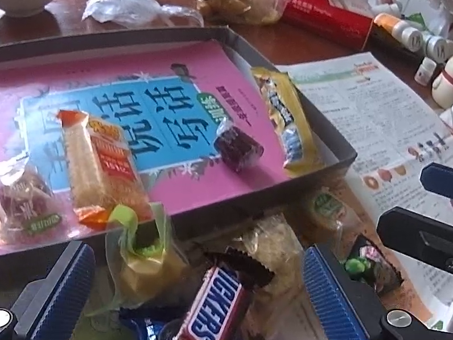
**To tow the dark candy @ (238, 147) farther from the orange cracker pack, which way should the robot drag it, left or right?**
right

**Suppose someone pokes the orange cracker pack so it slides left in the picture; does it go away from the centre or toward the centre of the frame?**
away from the centre

